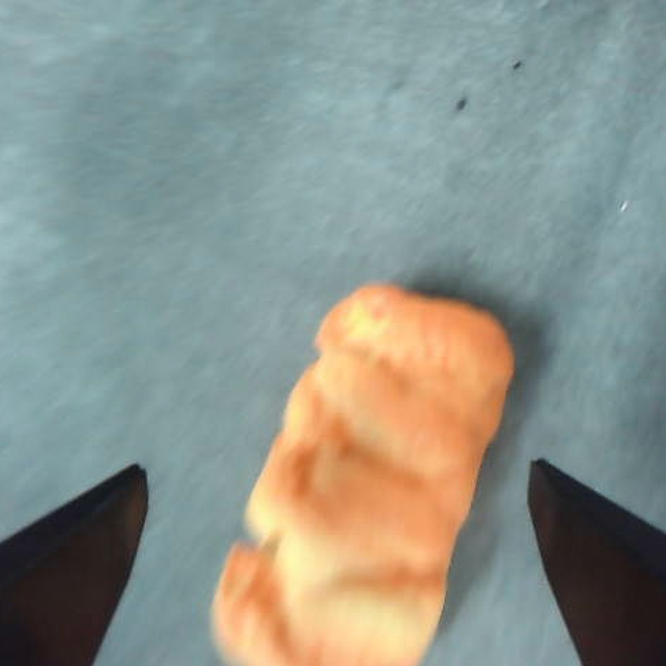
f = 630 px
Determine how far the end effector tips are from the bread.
38 mm.
